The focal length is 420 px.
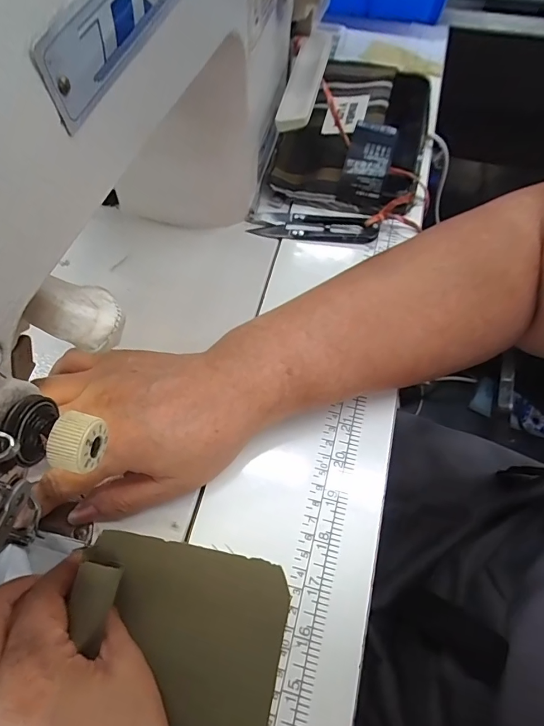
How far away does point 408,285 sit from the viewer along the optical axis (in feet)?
0.85

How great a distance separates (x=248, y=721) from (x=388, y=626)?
22.5 centimetres

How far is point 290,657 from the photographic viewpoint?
205 mm

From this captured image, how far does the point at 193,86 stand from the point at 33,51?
0.18 meters

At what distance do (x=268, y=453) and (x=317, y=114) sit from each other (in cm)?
32.4

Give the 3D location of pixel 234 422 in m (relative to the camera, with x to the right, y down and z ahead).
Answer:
(-0.021, 0.033, 0.228)

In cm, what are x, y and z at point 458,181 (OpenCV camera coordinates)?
(47.4, -45.6, 115.4)

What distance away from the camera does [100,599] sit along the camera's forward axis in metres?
0.17

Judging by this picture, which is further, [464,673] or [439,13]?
[439,13]

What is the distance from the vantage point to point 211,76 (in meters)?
0.27

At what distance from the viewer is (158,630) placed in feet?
0.68

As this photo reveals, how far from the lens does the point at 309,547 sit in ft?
0.77

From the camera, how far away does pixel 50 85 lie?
118 millimetres

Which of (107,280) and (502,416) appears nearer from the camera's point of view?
(107,280)

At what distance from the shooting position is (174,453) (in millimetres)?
214

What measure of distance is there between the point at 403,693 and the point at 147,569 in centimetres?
26.7

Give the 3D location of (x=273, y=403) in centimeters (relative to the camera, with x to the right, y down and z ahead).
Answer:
(0.0, 2.3, 23.4)

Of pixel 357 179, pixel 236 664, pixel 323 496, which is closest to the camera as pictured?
pixel 236 664

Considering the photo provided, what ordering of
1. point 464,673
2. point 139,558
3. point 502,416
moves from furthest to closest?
1. point 502,416
2. point 464,673
3. point 139,558

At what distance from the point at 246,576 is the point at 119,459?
0.318 ft

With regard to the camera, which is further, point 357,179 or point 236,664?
point 357,179

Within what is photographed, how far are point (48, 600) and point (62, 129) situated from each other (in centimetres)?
18.3

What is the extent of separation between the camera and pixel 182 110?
284 millimetres
